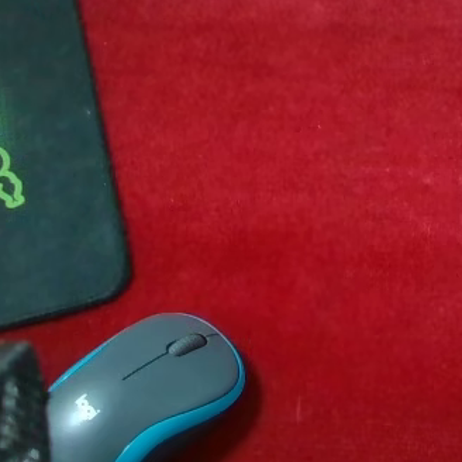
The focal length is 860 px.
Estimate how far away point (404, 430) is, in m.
0.373
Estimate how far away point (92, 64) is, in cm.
52.3
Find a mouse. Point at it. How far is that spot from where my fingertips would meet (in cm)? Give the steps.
Where the fingertips would meet: pixel (364, 391), depth ≈ 12.0 cm
Mouse: pixel (151, 388), depth ≈ 35.1 cm
Forward = object depth - fingertip depth = 35.1 - 12.0 = 23.1 cm
Right of the fingertips ≈ -8.2 cm
Down from the fingertips ≈ 5.6 cm
Straight-line distance = √(forward² + right² + down²) = √(23.1² + (-8.2)² + 5.6²) = 25.1 cm
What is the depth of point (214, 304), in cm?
41.4
